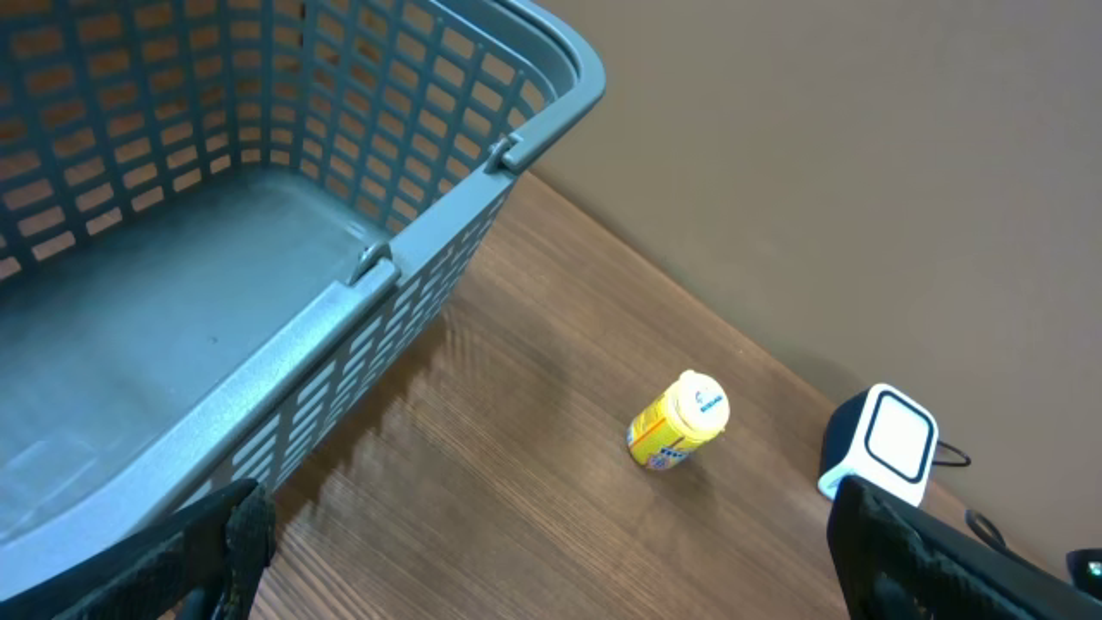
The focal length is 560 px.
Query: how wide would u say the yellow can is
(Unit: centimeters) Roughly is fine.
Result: 5
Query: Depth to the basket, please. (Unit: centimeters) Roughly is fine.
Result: 51
